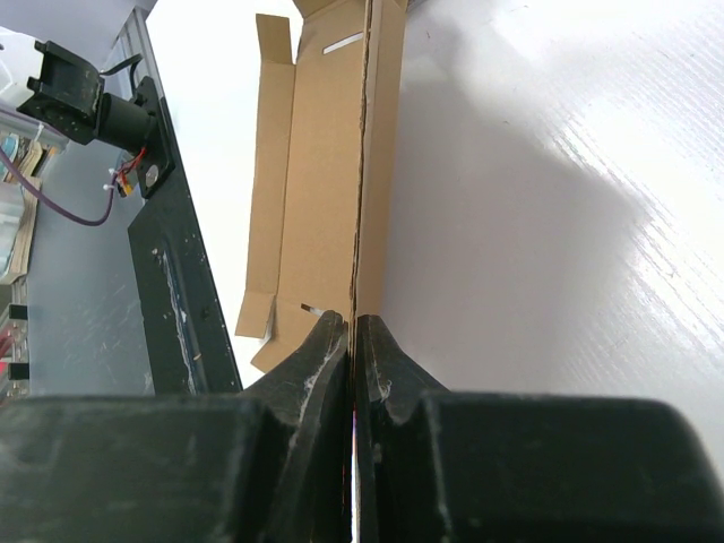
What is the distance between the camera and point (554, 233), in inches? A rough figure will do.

10

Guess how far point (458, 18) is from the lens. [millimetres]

321

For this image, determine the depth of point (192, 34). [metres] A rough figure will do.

0.59

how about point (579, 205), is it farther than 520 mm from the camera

Nope

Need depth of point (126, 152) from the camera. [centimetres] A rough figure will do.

64

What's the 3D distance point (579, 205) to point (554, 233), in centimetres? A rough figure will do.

2

